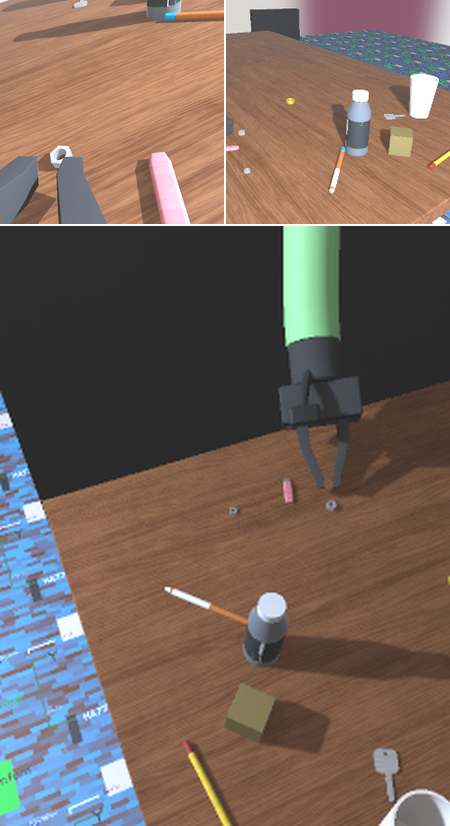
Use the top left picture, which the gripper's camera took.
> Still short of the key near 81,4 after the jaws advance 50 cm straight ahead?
no
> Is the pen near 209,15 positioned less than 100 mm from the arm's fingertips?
no
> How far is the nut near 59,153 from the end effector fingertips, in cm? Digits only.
3.0
